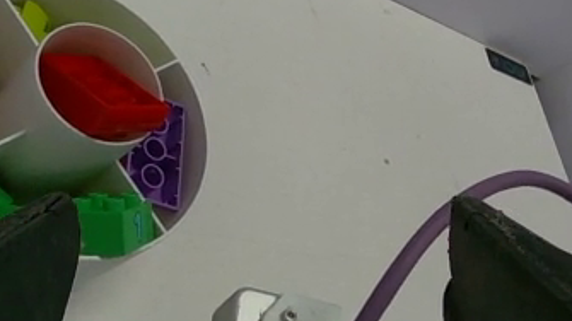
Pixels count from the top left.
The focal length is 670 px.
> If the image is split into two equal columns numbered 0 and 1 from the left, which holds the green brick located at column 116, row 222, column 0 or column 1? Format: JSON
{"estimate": "column 0"}
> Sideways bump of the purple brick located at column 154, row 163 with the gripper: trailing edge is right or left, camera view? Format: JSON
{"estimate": "right"}
